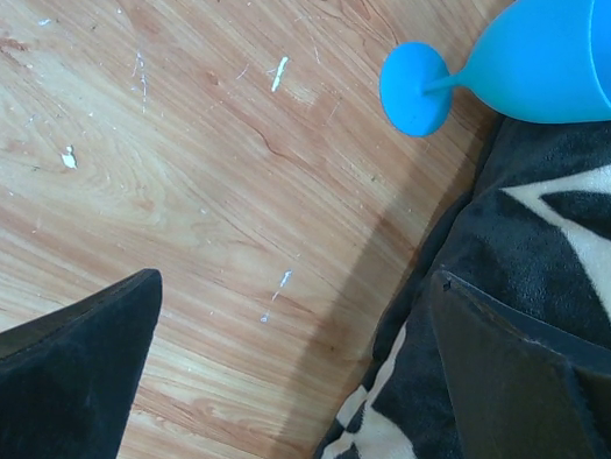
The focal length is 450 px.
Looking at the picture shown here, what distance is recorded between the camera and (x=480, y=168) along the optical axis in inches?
15.49

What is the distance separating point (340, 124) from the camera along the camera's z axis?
33.5cm

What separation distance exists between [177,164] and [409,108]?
18.8cm

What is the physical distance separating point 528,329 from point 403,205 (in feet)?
0.919

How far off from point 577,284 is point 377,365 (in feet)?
0.534

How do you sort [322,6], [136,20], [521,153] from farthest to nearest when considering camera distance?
[322,6]
[521,153]
[136,20]

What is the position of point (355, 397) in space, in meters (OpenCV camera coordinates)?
(0.038, 0.126, 0.340)

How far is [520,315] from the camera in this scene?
0.104 meters

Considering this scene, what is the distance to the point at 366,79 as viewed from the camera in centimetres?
34.1

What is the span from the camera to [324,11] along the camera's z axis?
1.049ft

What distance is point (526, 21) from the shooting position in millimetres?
233

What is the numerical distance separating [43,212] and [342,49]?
0.740 feet

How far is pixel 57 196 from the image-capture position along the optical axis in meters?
0.256

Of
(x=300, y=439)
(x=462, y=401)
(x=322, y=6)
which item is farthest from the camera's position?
(x=300, y=439)

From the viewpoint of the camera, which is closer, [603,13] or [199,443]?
[603,13]

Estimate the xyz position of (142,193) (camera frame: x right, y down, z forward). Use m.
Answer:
(-0.099, -0.022, 0.277)

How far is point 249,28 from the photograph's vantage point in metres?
0.296

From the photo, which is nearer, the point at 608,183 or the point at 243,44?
the point at 608,183

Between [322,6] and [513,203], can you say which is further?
[322,6]

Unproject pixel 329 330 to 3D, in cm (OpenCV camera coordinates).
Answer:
(1.9, 7.7, 34.9)

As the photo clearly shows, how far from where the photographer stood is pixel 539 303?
239 millimetres

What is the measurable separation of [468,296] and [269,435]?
26.4cm

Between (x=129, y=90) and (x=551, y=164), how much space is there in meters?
0.256
